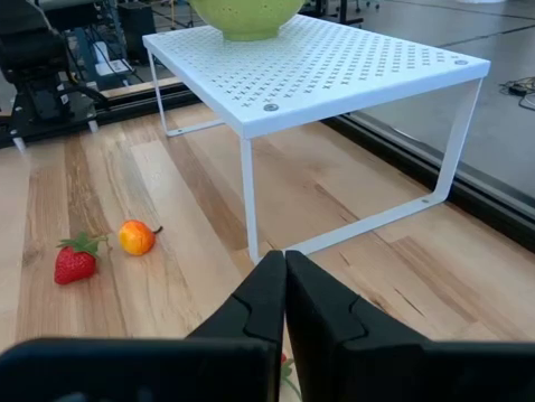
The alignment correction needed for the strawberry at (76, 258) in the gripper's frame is 16 cm to the left and 9 cm down.
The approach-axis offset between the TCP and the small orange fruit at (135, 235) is 20 cm.
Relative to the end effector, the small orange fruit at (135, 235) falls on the left.
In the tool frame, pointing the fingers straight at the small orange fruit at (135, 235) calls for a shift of 12 cm to the left and 9 cm down.
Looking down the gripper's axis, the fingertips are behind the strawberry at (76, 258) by 17 cm.
